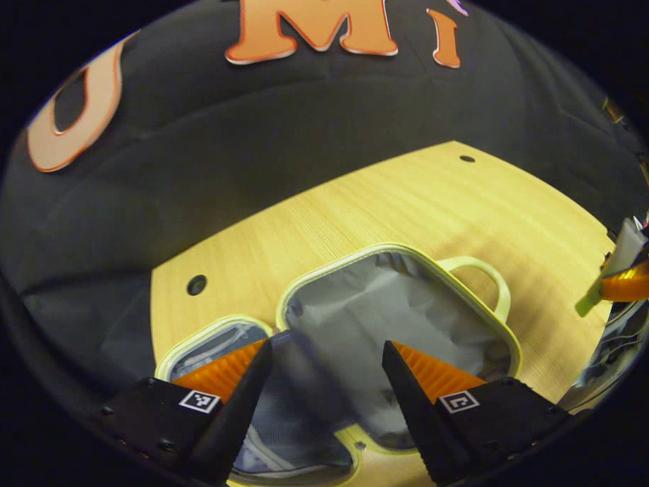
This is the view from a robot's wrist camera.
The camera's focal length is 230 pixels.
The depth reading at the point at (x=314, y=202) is 20.2 inches.
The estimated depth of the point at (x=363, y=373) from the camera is 9.1 inches.
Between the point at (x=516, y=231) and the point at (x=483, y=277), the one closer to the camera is the point at (x=483, y=277).
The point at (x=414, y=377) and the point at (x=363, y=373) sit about 6.9 inches from each other.
